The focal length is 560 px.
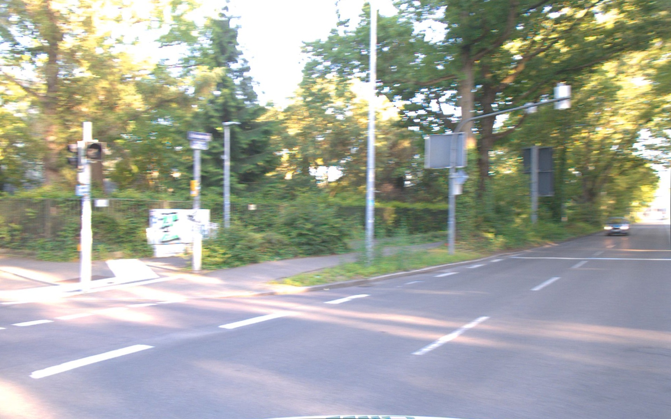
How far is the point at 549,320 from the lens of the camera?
8561mm

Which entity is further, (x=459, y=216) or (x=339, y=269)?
(x=459, y=216)

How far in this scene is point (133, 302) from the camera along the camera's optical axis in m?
11.2

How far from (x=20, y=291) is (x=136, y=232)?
19.3 feet

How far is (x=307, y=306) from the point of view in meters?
10.4

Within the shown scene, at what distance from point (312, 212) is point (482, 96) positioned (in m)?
13.3

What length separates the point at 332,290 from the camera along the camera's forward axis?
518 inches

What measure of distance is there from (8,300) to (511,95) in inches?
1078

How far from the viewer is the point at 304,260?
58.2ft

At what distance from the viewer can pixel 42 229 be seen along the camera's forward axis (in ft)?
59.5

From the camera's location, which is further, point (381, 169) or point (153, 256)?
point (381, 169)

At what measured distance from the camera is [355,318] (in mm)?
9016

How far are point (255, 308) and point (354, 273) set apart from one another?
528cm

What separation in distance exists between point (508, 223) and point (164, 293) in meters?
20.5

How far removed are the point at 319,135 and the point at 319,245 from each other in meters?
23.8

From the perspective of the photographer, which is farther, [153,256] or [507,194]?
[507,194]

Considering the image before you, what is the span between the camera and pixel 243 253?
15873 mm

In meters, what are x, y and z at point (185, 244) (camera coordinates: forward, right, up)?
(19.11, -5.29, -1.24)

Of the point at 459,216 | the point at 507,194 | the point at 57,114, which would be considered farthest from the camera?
the point at 507,194

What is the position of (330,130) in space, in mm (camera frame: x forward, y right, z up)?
(42804, -818, 5475)

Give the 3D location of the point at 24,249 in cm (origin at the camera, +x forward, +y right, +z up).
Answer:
(1812, -1017, -132)

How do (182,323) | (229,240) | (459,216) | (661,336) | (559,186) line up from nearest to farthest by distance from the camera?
(661,336), (182,323), (229,240), (459,216), (559,186)

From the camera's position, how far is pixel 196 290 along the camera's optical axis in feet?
41.3
